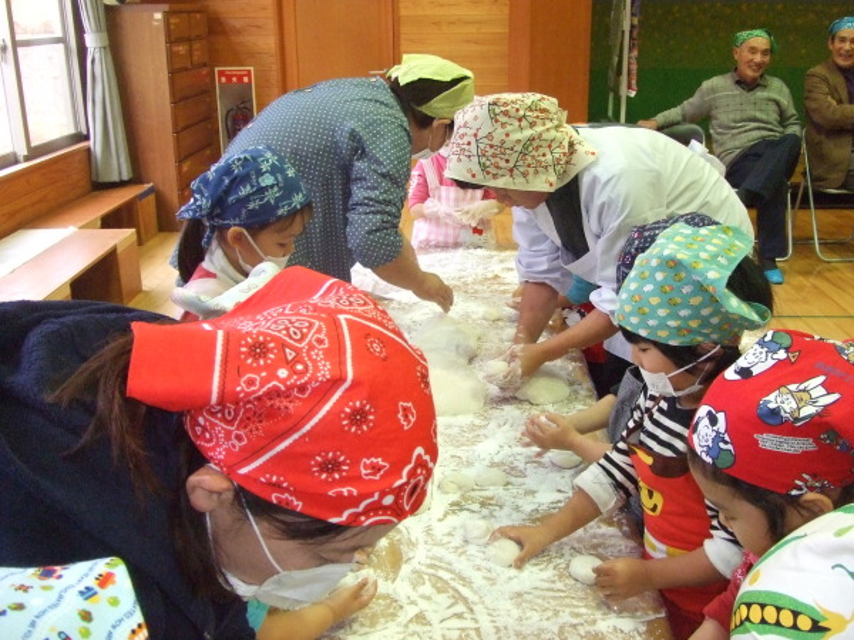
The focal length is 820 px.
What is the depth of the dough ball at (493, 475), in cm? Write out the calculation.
Edges: (475, 476), (508, 478)
Physical size ~ 5.8 cm
Size in the image = sqrt((508 - 475)**2 + (478 - 476)**2) = 33 px
Distance from the camera = focal length * physical size / size in the image = 820 * 5.8 / 33 = 144.1 cm
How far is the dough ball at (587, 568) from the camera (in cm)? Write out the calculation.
Edges: (568, 565), (595, 575)
Physical size ~ 4.3 cm
Size in the image = sqrt((595 - 568)**2 + (575 - 565)**2) = 29 px
Distance from the camera = focal length * physical size / size in the image = 820 * 4.3 / 29 = 121.6 cm
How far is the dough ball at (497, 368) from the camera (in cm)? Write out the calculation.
Edges: (482, 368), (508, 368)
Physical size ~ 5.8 cm
Size in the image = 508 - 482 = 26 px
Distance from the camera = focal length * physical size / size in the image = 820 * 5.8 / 26 = 182.9 cm
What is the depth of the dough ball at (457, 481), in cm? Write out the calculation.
Edges: (439, 484), (474, 480)
Physical size ~ 6.2 cm
Size in the image = sqrt((474 - 439)**2 + (484 - 480)**2) = 35 px
Distance from the camera = focal length * physical size / size in the image = 820 * 6.2 / 35 = 145.3 cm
